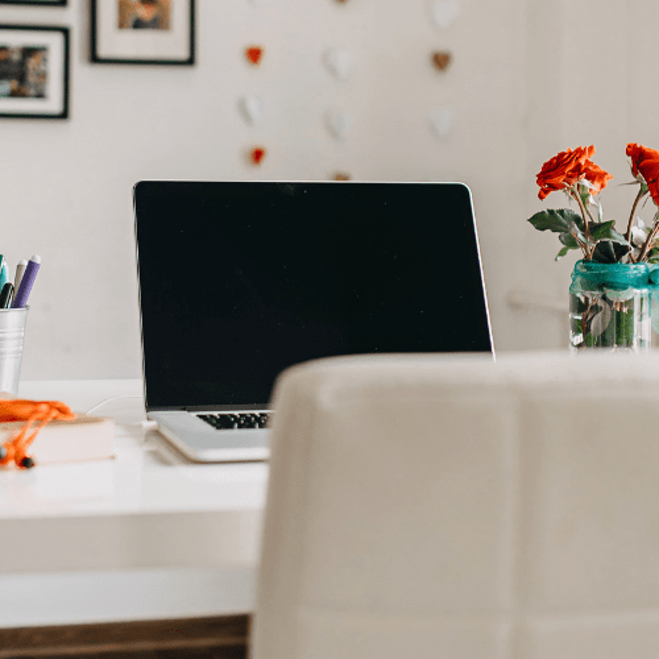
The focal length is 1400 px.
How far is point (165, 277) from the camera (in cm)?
152.9
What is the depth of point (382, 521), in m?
0.900
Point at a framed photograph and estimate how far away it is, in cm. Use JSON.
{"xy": [7, 71], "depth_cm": 248.2}
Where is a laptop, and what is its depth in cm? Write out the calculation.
Pixel: (291, 291)
Endpoints: (141, 339), (473, 233)
Apparent size = sqrt((473 - 141)**2 + (339 - 233)**2) = 349 px
True size ~ 38.7 cm
Depth = focal length * true size / apparent size = 1400 * 38.7 / 349 = 155.2 cm
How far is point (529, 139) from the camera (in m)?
2.690
